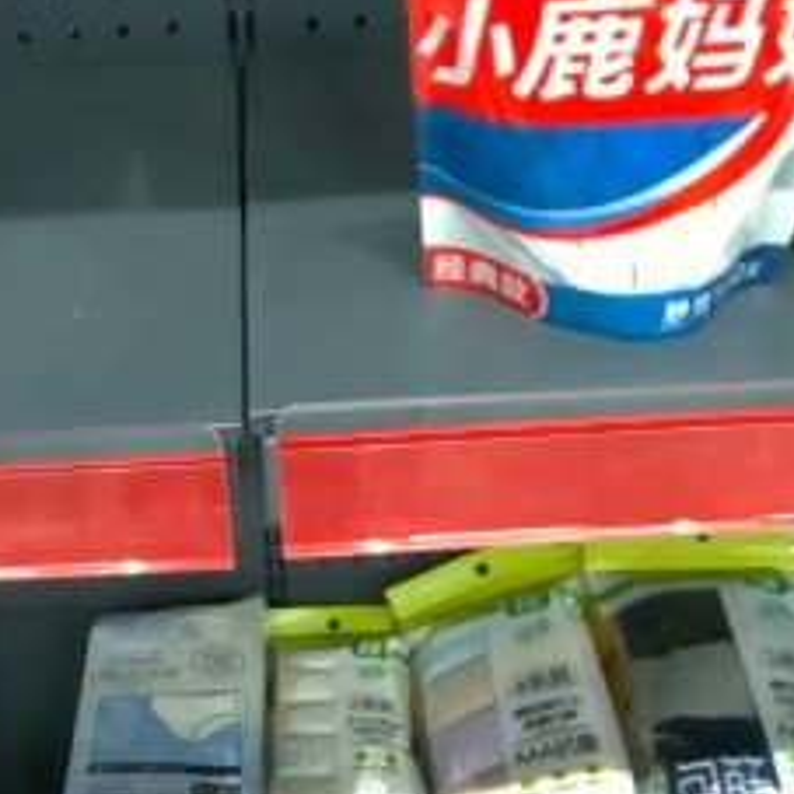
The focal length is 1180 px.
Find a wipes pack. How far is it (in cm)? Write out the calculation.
Position in the image: (162, 781)
Opposite edges: (75, 743), (260, 743)
Span in pixels = 260 - 75 = 185 px
Real span: about 11.5 cm
Depth = focal length * real span / span in pixels = 1180 * 11.5 / 185 = 73.4 cm
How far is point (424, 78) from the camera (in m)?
0.358
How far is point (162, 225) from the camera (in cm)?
47.2
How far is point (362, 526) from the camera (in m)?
0.370
